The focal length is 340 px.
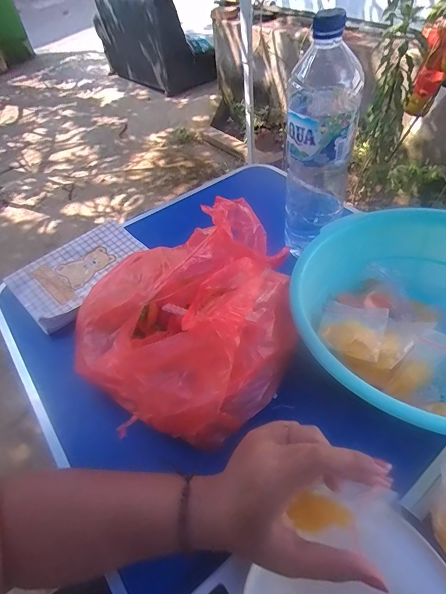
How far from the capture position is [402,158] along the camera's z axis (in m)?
1.640

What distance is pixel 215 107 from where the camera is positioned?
7.454 ft

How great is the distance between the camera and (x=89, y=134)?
7.444 feet

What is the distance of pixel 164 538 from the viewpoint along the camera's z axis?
274mm

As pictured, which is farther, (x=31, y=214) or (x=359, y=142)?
(x=31, y=214)

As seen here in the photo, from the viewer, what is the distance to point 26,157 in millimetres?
2157

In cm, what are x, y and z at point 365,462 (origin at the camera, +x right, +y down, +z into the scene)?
(9.3, 10.8, 22.3)

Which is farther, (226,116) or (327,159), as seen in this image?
(226,116)

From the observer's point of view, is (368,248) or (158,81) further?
(158,81)

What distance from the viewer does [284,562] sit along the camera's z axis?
0.760 feet

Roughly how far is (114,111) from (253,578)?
279.5cm

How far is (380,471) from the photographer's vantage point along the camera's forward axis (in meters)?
0.222

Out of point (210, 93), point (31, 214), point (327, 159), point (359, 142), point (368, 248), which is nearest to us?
point (327, 159)

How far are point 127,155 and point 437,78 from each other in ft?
5.554

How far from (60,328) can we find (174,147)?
1983 millimetres

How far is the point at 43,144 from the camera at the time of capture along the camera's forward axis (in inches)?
87.27

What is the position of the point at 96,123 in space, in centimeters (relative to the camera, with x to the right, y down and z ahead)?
(-86.2, -118.5, 232.5)

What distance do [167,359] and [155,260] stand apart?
18.5cm

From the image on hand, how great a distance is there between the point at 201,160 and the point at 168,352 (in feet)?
6.417

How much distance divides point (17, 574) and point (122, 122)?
260.8cm

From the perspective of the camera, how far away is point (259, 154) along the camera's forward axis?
196.7 centimetres

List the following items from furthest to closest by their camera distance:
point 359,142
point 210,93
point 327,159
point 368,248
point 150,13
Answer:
point 210,93 > point 150,13 > point 359,142 > point 368,248 > point 327,159

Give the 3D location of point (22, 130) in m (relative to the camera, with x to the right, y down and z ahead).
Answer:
(-1.402, -1.163, 2.382)
